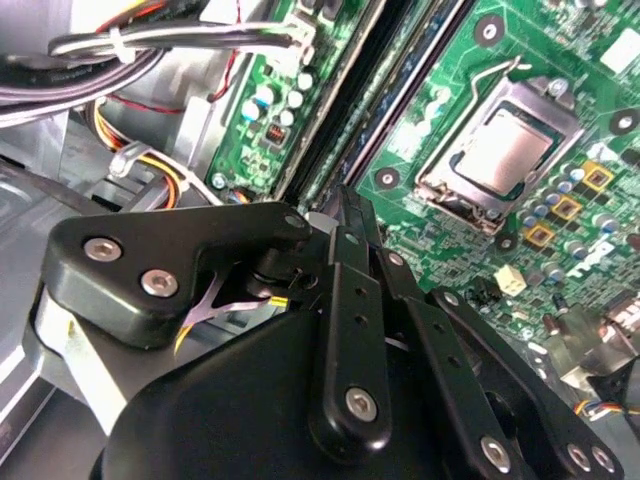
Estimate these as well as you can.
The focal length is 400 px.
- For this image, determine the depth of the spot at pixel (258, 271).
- Approximately 4.4 inches.
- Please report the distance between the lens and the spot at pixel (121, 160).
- Its depth is about 6.6 inches.
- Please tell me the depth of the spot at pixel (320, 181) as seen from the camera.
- Its depth is about 7.8 inches.
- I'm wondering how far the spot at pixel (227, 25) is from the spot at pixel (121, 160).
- I get 3.1 inches.
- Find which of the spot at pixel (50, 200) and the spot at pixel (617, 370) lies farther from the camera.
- It's the spot at pixel (617, 370).
